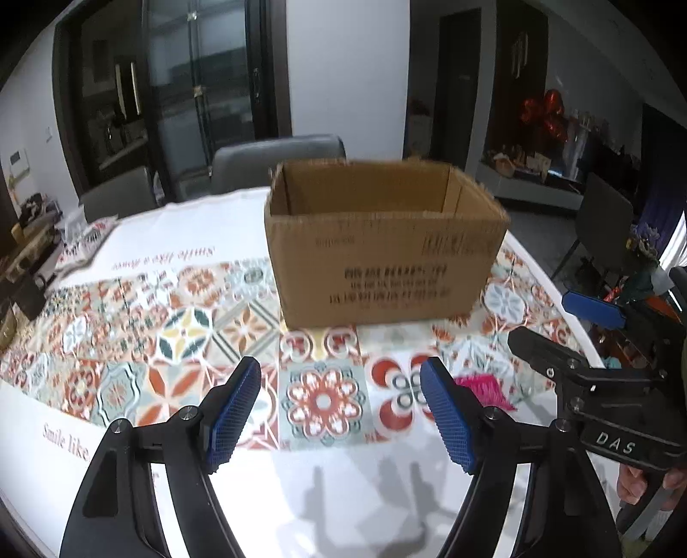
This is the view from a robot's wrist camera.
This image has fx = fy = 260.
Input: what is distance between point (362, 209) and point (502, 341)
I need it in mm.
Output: 261
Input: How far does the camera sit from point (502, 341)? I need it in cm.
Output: 29.3
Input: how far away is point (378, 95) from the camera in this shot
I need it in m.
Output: 1.057
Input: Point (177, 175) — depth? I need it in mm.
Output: 1300
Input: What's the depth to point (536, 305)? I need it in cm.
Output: 33.4
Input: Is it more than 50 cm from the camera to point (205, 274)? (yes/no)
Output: No
